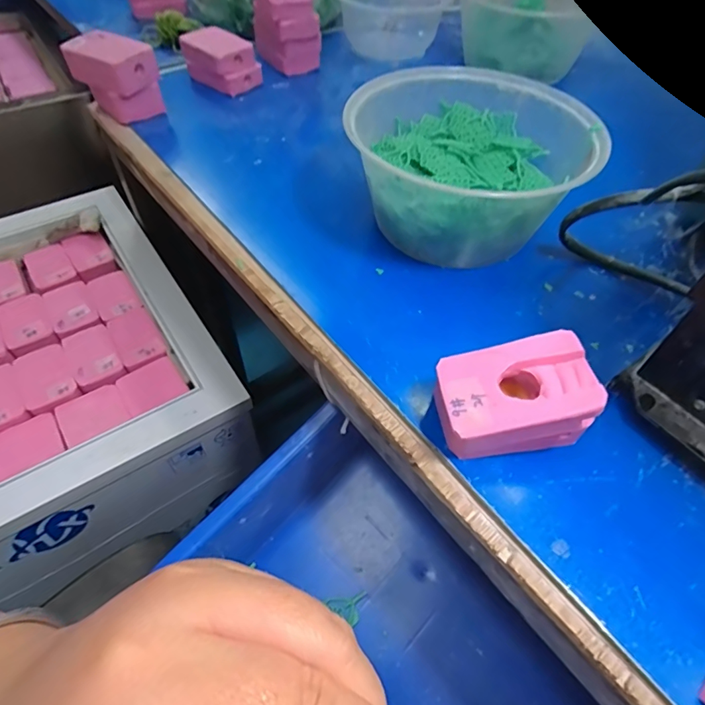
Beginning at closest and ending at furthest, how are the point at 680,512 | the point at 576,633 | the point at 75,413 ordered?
the point at 576,633 < the point at 680,512 < the point at 75,413

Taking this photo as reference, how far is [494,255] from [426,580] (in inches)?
9.17

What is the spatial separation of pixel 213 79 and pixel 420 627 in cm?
51.8

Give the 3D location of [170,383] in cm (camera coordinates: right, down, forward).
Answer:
(-19.2, 3.3, 49.9)

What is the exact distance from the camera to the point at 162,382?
49.6cm

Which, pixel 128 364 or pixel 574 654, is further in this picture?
pixel 128 364

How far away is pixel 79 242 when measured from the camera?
0.59 meters

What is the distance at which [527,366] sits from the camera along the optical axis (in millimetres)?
235

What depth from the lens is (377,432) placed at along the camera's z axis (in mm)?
281

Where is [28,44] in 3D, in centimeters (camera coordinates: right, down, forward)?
(-59.7, -56.8, 87.1)

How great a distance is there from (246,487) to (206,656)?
21.7 cm

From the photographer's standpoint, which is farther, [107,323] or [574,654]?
[107,323]

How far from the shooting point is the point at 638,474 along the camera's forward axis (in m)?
0.24

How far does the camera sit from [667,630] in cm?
19.7

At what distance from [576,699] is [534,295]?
0.26 meters

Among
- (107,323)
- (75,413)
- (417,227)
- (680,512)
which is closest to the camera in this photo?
(680,512)

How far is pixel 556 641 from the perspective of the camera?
22.4 cm

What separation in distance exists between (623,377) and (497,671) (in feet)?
0.67

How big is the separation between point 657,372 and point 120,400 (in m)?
0.46

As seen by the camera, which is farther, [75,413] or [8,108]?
[8,108]

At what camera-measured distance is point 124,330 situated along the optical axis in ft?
1.67

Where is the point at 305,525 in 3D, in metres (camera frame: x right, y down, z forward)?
(-0.036, 0.134, 0.367)

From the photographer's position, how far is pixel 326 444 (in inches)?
13.60
